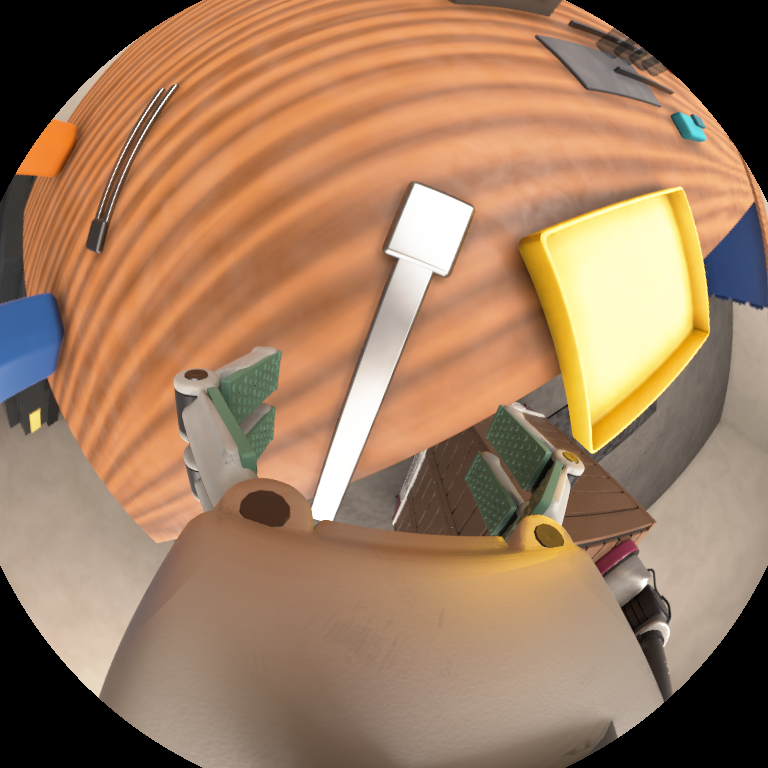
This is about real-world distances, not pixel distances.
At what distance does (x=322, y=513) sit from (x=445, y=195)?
0.954 ft

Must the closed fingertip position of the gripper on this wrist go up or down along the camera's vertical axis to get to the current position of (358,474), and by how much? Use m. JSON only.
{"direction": "down", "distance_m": 0.061}

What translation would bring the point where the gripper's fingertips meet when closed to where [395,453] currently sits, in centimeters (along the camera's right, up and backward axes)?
(1.0, -3.9, -8.5)

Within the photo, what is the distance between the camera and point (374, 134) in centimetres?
12.4

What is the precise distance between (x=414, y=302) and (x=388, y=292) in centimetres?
1.8

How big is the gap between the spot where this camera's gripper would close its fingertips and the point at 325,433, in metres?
0.094

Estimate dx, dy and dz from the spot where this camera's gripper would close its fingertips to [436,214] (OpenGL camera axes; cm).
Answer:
(3.4, 13.1, -1.2)

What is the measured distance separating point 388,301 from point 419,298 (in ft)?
0.068

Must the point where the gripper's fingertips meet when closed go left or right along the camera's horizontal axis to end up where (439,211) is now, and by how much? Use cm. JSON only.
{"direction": "right", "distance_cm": 3.6}

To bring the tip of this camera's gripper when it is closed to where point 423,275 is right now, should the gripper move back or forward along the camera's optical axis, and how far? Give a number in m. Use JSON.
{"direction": "forward", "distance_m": 0.029}

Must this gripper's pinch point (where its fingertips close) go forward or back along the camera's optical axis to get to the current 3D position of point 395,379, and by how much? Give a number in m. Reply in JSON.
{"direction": "forward", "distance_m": 0.062}

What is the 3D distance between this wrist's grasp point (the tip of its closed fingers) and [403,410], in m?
0.072

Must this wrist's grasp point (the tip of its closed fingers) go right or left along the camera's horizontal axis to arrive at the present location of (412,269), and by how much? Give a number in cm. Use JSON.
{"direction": "right", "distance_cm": 1.9}

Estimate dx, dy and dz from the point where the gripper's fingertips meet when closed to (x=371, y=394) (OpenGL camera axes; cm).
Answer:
(-0.9, 1.3, -5.7)

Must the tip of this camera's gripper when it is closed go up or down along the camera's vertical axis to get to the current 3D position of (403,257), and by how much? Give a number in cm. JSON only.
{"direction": "up", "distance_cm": 10.2}

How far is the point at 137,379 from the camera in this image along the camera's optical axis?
0.613ft

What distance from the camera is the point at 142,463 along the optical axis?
0.749 feet

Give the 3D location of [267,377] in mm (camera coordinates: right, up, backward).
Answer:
(-50, 3, -103)

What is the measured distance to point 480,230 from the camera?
15.1 centimetres

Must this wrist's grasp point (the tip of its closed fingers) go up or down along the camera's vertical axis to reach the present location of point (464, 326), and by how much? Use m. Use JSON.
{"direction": "up", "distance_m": 0.062}
